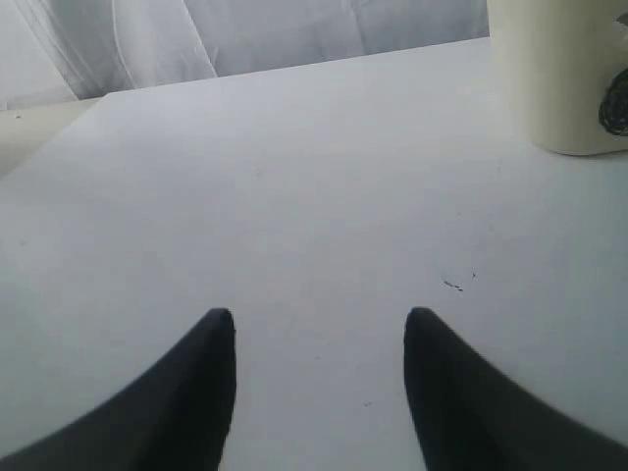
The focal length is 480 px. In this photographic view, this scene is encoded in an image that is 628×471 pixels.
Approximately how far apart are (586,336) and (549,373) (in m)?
0.033

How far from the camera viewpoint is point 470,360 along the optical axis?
0.296 ft

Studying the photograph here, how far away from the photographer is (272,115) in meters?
0.626

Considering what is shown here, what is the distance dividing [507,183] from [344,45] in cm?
44.8

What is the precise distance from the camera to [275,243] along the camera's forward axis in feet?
1.302

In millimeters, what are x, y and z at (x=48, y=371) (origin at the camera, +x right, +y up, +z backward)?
(-181, -108, -334)

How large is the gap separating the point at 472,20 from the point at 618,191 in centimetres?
42.7

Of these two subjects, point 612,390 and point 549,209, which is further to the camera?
point 549,209

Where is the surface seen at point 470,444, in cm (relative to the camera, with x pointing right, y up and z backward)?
(2.4, -3.6, -7.5)

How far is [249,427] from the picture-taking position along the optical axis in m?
0.267

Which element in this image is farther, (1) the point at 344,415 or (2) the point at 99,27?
(2) the point at 99,27

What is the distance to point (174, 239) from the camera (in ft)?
1.426

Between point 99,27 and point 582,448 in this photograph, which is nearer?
point 582,448

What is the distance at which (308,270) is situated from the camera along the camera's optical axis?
0.361 metres

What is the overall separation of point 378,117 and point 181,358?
487 mm

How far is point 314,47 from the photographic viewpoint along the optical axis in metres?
0.769

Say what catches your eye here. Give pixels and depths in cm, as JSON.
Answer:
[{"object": "circle bin", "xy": [559, 78], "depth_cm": 36.0}]

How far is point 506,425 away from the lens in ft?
0.229
